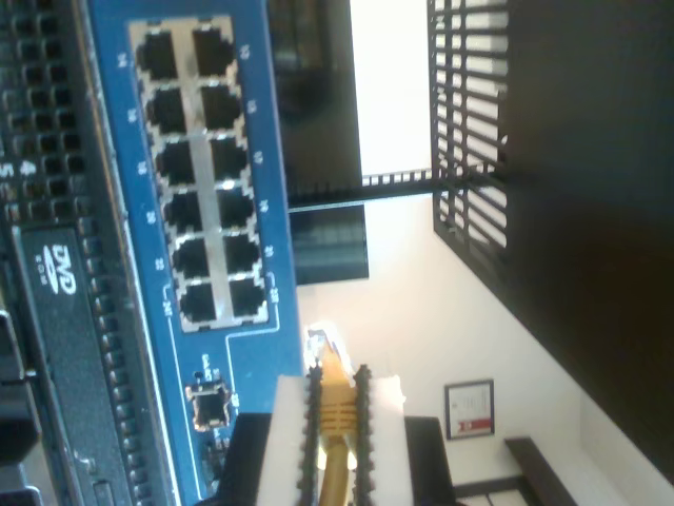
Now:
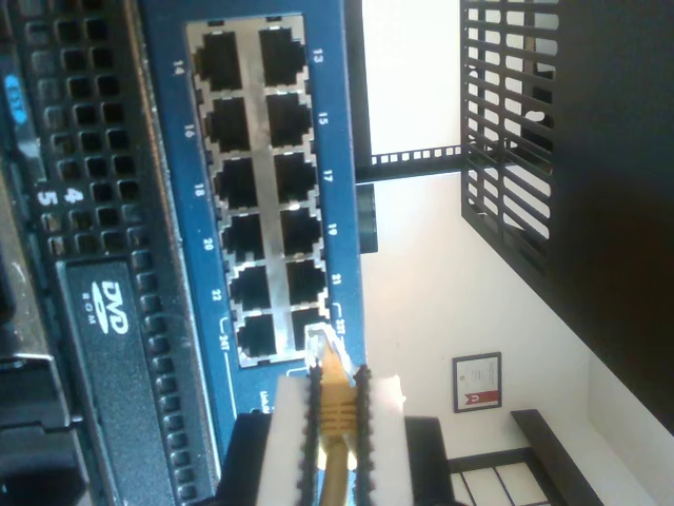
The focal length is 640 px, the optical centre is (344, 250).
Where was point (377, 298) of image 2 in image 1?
[368, 324]
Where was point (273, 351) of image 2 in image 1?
[213, 317]
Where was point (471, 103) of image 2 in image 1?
[440, 124]
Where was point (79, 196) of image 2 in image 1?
[32, 169]
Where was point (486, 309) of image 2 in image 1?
[477, 335]
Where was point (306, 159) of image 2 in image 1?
[238, 143]
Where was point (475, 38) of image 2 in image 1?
[443, 63]
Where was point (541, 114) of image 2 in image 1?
[495, 128]
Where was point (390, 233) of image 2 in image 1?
[378, 259]
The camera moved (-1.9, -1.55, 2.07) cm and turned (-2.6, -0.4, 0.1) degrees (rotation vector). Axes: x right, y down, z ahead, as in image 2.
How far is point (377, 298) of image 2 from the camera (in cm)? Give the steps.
Same point in image 1: (368, 324)
Lens distortion: small
Corrected for the turn = (368, 324) rotated by (2.6, 0.4, -0.1) degrees = (372, 295)
Parallax in x = 372 - 377 = -5 px, too small to triangulate
Depth by eye ≈ 308.6 cm
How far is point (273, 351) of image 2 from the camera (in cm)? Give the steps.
Same point in image 1: (213, 317)
Lens distortion: small
Corrected for the turn = (213, 317) rotated by (2.6, 0.4, -0.1) degrees = (218, 288)
Parallax in y = 288 - 351 = -63 px
Pixels from centre = 288 - 250 = 38 px
Depth = (focal length × move down - pixels from centre × move ahead) / parallax = (640 × (-1.55) - 38 × 2.07) / (-63) = (-992 - 78.66) / (-63) = -1070.66 / (-63) = 17.0 cm
